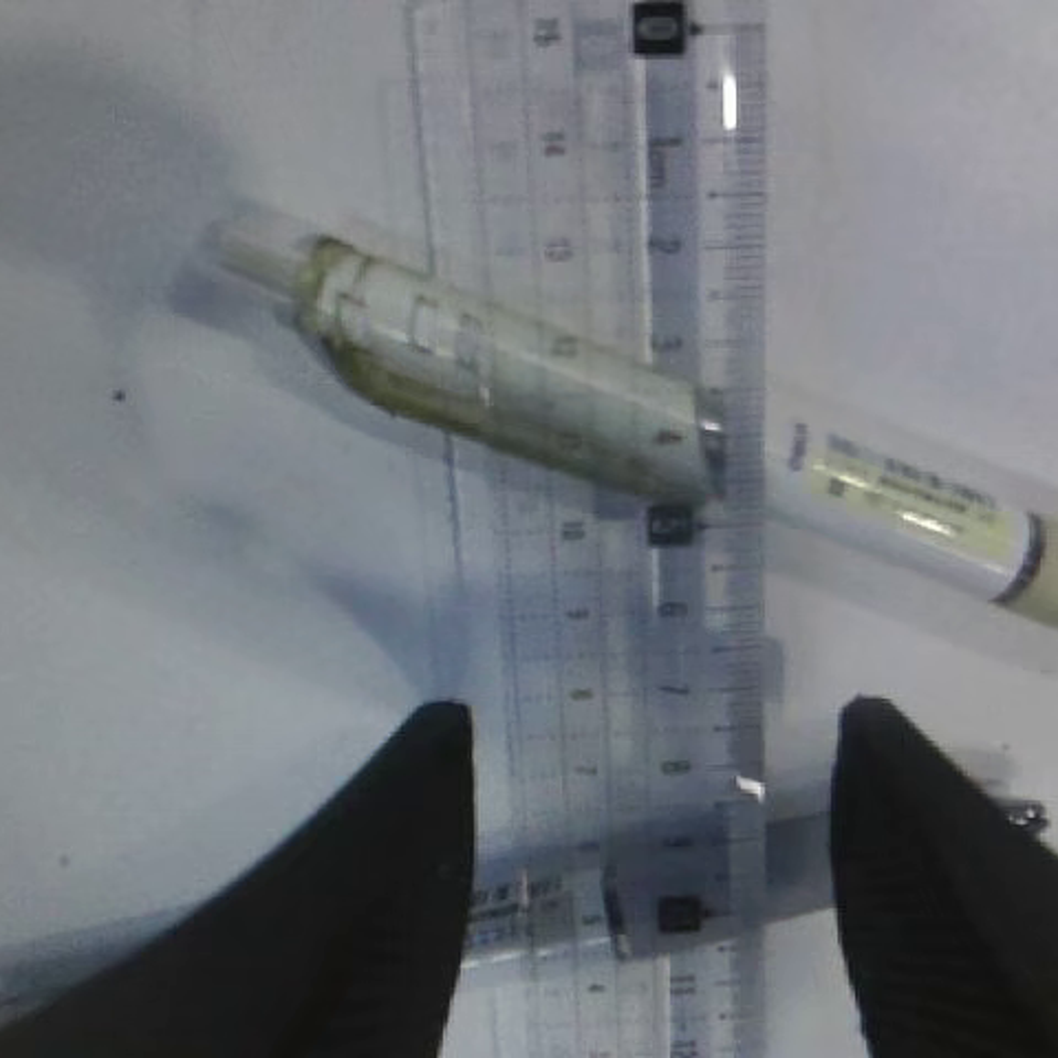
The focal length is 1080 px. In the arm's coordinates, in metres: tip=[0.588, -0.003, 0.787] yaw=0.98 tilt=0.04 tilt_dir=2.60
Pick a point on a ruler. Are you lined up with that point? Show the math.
Ruler: at (594, 142)
Going straight down, the gripper lands at: (655, 709)
Gap right in the picture ≈ -0.008 m
Gap up in the picture ≈ 0.067 m
Picture right, in the arm's axes = (cos(yaw), sin(yaw)) = (cos(0.98), sin(0.98)) = (0.557, 0.830)
Picture up, in the arm's axes = (-sin(yaw), cos(yaw)) = (-0.830, 0.557)
Move = gap right × picture right + gap up × picture up = -0.008 × (0.557, 0.830) + 0.067 × (-0.830, 0.557) = (-0.060, 0.031) m
Target = tip + move = (0.588, -0.003) + (-0.060, 0.031) = (0.528, 0.028) m
Length of the move = √((-0.060)² + 0.031²) = 0.068 m
Lined up (within 0.02 m)? 0.068 ≥ 0.02, so no
